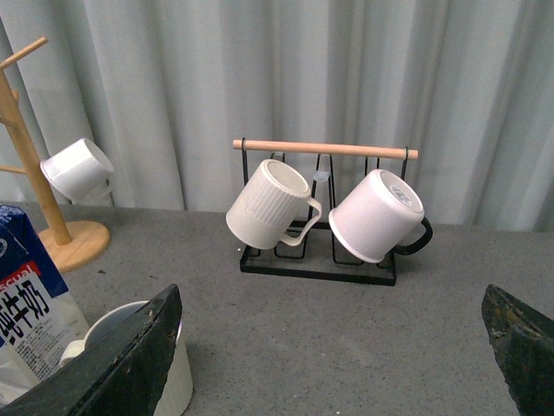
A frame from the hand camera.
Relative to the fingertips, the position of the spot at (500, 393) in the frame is lower.
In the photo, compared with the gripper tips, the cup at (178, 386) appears lower.
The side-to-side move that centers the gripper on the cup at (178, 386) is 11.5 cm left.
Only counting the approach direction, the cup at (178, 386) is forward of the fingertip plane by 13.3 cm.
